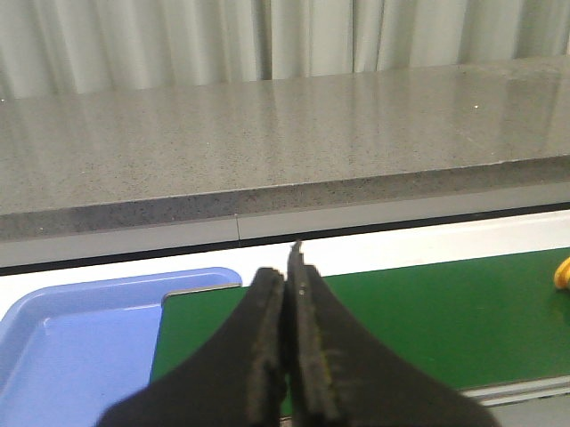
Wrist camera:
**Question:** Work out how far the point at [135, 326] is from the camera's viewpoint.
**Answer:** 50.1 cm.

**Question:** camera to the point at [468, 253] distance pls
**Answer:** 59.6 cm.

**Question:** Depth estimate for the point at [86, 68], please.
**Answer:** 115.1 cm.

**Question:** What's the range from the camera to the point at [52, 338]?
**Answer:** 49.2 cm.

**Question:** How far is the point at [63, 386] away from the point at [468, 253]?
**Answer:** 50.6 cm.

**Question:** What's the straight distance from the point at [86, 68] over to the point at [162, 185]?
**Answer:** 70.6 cm.

